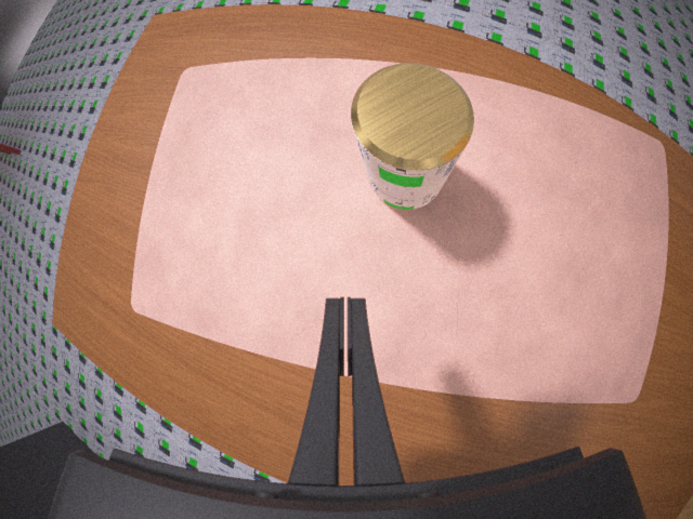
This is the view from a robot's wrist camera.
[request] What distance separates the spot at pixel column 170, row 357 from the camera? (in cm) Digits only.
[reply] 30.1
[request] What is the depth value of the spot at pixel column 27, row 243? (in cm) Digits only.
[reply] 138.9
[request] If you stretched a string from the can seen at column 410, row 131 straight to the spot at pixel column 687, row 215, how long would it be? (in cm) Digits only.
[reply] 38.2
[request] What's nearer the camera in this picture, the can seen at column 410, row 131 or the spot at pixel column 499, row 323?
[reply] can seen at column 410, row 131
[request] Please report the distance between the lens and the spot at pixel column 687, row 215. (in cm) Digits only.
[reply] 21.3
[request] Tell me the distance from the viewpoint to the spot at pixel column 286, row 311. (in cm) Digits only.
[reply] 28.0
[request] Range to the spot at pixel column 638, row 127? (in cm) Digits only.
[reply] 22.6
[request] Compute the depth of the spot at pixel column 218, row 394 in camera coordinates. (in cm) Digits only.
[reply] 29.1
